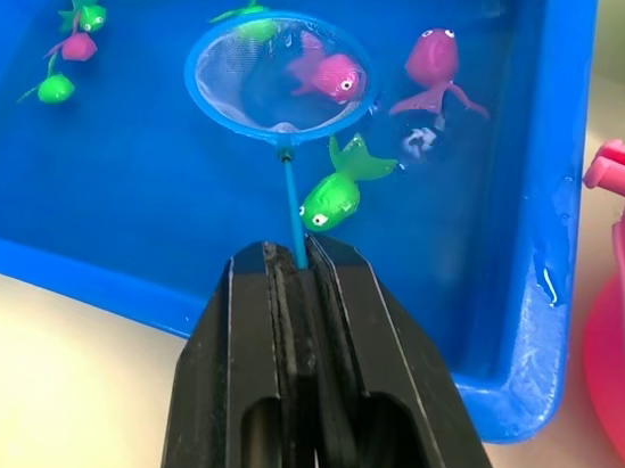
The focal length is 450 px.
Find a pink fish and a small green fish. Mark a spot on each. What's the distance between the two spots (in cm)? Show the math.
Pink fish: pixel (430, 65), depth ~ 17.9 cm
Small green fish: pixel (261, 30), depth ~ 18.3 cm
Offset across the image ~ 7.0 cm
Depth offset = 18.3 - 17.9 = 0.4 cm
Total distance = sqrt(offset across the image**2 + depth offset**2) = sqrt(7.0**2 + 0.4**2) = 7.0 cm
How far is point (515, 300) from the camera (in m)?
0.102
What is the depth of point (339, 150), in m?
0.187
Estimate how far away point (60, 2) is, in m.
0.292
